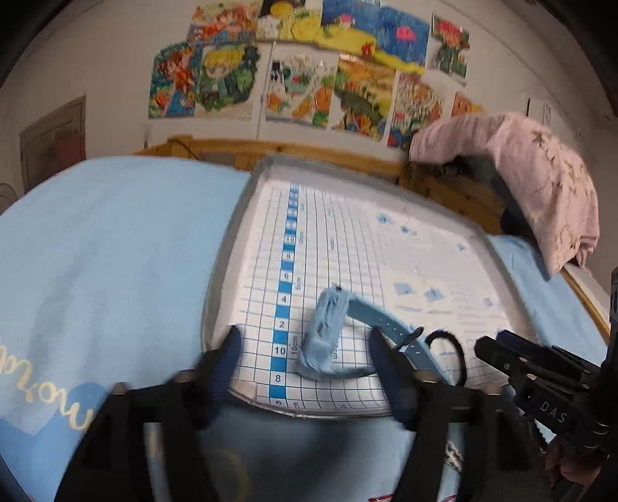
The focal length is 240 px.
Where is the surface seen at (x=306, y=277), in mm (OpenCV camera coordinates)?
(1, 7, 186)

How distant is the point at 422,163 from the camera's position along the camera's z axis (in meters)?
0.80

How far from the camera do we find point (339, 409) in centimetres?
12.6

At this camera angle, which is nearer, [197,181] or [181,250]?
[181,250]

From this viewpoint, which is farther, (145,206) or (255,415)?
(145,206)

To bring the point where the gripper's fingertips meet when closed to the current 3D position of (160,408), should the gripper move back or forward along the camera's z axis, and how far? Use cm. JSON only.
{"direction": "back", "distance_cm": 7.0}

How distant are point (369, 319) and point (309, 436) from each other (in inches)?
3.35

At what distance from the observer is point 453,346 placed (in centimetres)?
17.9

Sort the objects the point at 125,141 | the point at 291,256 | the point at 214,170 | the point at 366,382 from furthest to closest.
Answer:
the point at 125,141 > the point at 214,170 > the point at 291,256 > the point at 366,382

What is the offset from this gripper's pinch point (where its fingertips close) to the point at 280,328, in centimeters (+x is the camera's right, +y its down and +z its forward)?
(-1.6, 0.5, 2.6)

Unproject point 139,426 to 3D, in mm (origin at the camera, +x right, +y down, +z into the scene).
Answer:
(-58, 55, 54)

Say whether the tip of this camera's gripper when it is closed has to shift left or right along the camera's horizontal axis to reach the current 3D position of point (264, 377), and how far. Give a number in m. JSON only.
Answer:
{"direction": "left", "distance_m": 0.025}

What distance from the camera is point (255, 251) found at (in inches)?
7.50

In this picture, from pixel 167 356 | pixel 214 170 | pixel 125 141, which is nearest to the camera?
pixel 167 356

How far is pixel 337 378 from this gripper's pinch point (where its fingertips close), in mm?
41

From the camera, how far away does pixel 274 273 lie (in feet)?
0.59

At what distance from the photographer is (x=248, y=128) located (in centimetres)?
84.9

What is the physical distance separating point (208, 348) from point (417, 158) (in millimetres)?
986

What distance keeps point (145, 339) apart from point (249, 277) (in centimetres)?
8.8

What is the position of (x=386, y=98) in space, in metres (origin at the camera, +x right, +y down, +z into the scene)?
(0.350, -0.735, 0.790)

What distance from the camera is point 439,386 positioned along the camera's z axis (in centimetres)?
6.8

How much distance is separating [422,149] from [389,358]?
95.3 cm

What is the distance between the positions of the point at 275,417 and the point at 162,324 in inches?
3.50

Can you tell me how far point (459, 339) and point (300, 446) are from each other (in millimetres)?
175

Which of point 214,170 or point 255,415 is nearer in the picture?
point 255,415

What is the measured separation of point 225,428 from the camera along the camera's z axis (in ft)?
0.35

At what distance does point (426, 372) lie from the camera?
78mm
